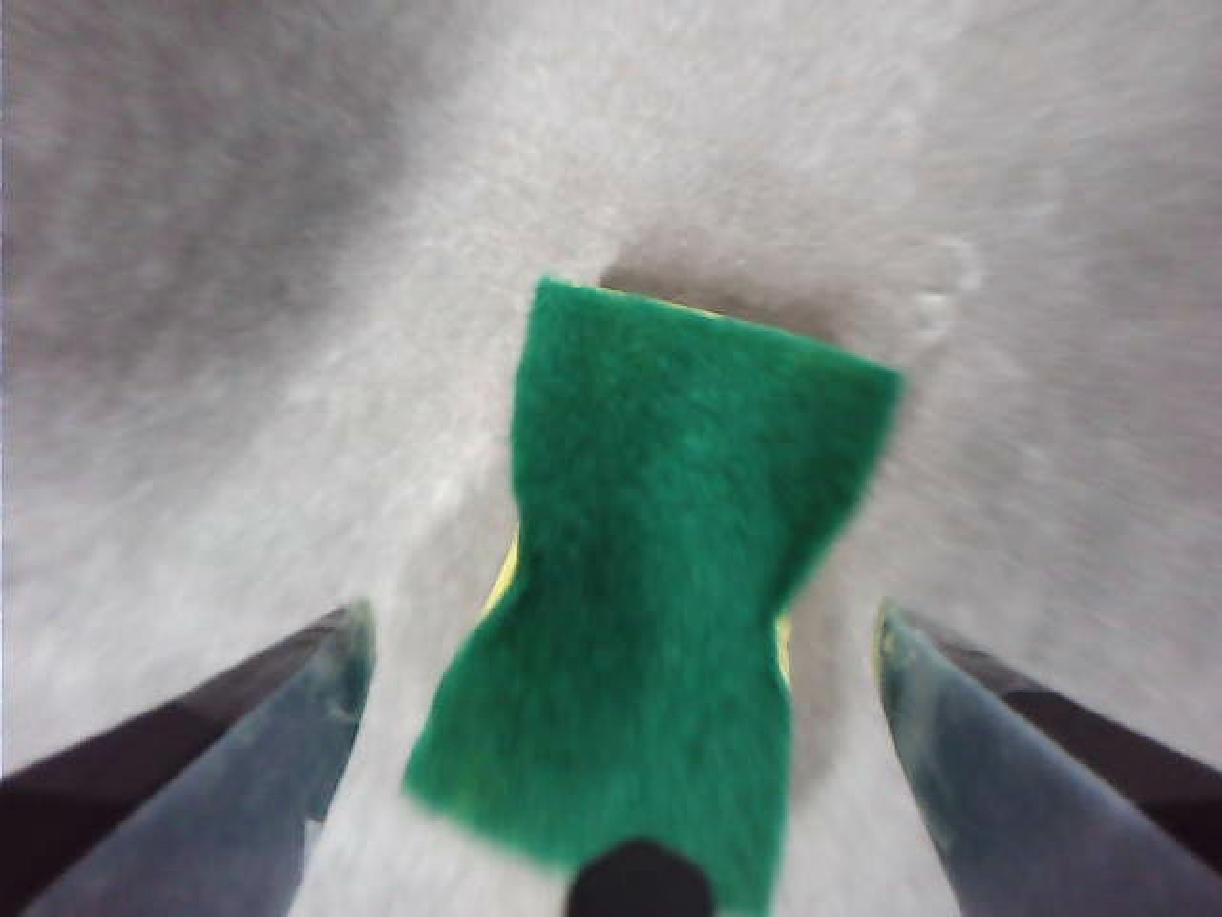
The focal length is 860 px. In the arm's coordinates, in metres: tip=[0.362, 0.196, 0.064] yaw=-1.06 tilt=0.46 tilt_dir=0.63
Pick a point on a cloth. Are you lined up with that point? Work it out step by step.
Cloth: at (661, 593)
Spot straight below the gripper: (630, 612)
Error right in the picture ~ 0.006 m
Error up in the picture ~ 0.002 m
Picture right, in the arm's axes = (cos(yaw), sin(yaw)) = (cos(-1.06), sin(-1.06)) = (0.489, -0.872)
Picture up, in the arm's axes = (-sin(yaw), cos(yaw)) = (0.872, 0.489)
Move = error right * picture right + error up * picture up = 0.006 * (0.489, -0.872) + 0.002 * (0.872, 0.489) = (0.005, -0.004) m
Target = tip + move = (0.362, 0.196) + (0.005, -0.004) = (0.367, 0.192) m
Length of the move = sqrt(0.005**2 + (-0.004)**2) = 0.006 m
Lined up (within 0.02 m)? 0.006 < 0.02, so yes
